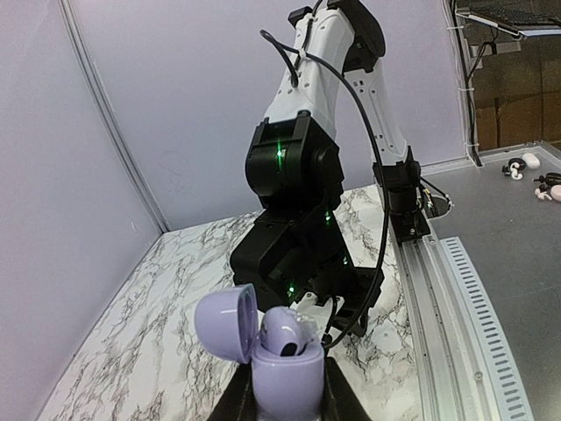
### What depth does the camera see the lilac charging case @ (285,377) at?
0.071 meters.

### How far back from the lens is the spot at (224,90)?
0.736 meters.

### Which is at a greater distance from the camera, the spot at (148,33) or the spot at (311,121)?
The spot at (148,33).

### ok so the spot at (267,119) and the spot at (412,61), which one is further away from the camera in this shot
The spot at (412,61).

